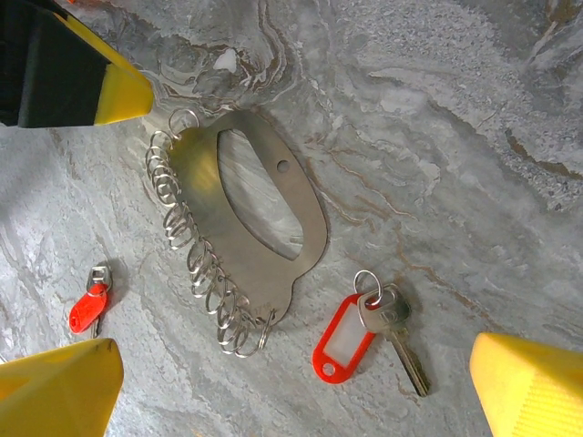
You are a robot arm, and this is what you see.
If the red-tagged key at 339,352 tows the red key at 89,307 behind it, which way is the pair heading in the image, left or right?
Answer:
right
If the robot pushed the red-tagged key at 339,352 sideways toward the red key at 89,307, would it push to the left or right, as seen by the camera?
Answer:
left
